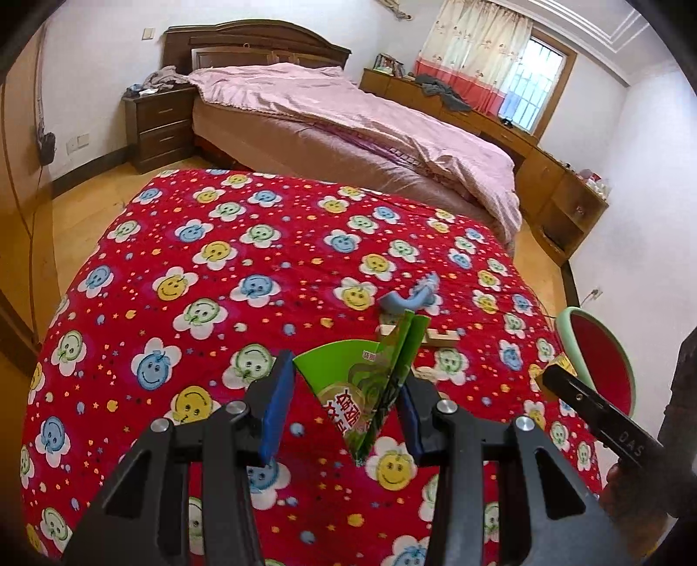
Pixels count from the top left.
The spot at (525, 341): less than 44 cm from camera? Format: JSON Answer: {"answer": true}
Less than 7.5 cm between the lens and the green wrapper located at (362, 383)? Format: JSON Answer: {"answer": false}
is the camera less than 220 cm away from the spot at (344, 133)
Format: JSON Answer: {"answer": true}
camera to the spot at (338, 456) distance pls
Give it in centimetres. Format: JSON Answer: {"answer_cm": 14.2}
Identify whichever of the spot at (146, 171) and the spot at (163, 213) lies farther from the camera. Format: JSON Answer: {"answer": "spot at (146, 171)"}
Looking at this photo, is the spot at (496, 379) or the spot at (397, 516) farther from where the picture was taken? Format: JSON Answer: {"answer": "spot at (496, 379)"}
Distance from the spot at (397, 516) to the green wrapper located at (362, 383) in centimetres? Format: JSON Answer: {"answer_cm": 10.2}
